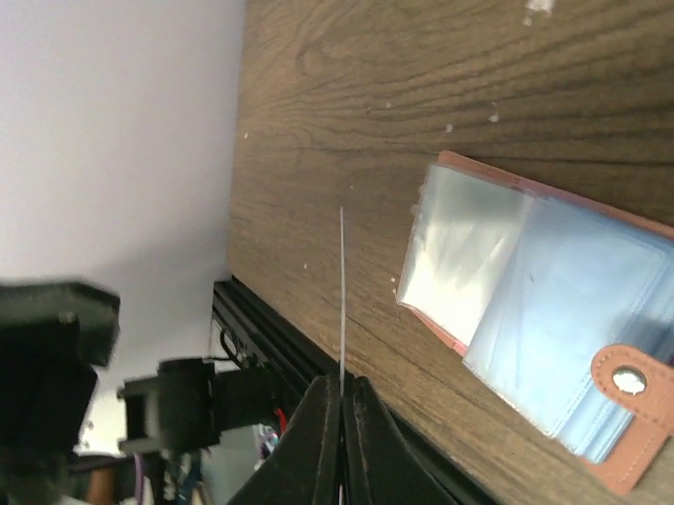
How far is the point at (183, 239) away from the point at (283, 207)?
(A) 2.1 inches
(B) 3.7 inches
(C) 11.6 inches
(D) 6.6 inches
C

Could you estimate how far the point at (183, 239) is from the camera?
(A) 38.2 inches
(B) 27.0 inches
B

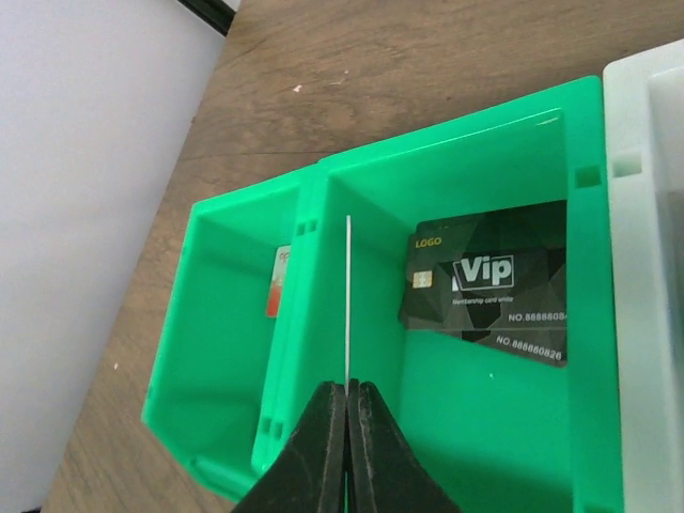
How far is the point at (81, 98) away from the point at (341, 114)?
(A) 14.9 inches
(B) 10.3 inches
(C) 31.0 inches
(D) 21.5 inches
A

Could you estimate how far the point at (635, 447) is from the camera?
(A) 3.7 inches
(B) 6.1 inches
A

